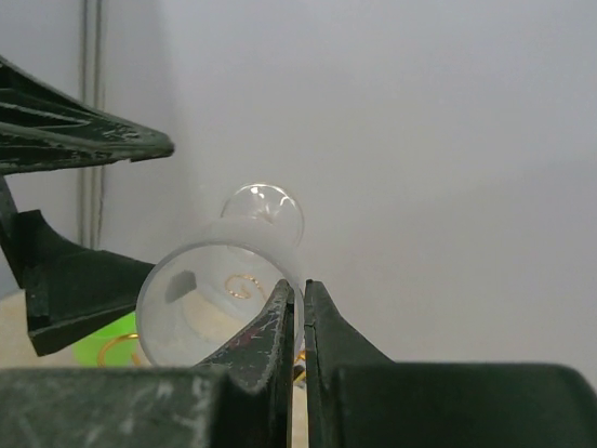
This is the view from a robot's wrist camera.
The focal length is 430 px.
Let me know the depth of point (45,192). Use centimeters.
Its depth is about 82.2 centimeters.
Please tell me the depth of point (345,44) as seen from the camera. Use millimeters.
Estimated at 572 millimeters.
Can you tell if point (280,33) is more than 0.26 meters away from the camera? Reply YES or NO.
YES
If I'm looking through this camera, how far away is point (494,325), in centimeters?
About 57.3 centimeters from the camera.
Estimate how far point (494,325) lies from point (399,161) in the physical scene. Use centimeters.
About 26.2 centimeters apart.
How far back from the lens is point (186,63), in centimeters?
Depth: 70.5 centimeters.
